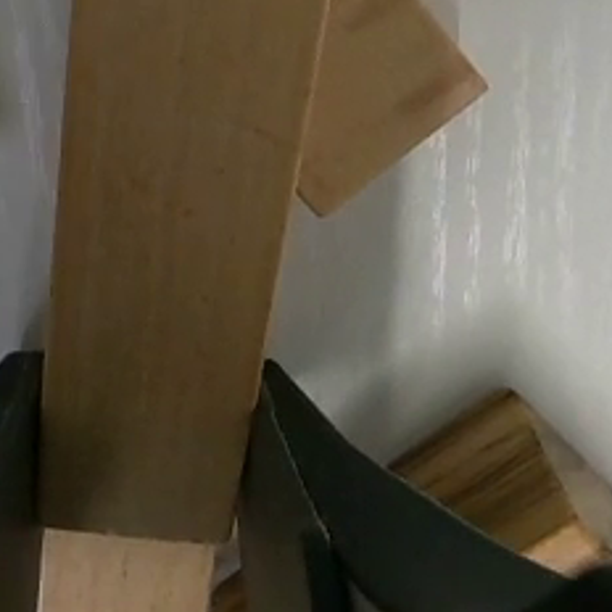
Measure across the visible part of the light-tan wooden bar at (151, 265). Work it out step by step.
Real span ≈ 2.4 cm
Edges: (54, 257), (277, 277)
Span in the image = √((277 − 54)² + (277 − 257)²) = 224 px
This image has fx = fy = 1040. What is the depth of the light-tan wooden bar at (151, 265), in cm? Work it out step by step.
Depth = focal length × real span / span in the image = 1040 × 2.4 / 224 = 11.1 cm
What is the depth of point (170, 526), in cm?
13.1
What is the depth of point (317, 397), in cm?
15.0
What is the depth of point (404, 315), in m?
0.144
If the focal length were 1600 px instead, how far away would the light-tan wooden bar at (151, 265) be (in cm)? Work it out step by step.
Depth = focal length × real span / span in the image = 1600 × 2.4 / 224 = 17.1 cm
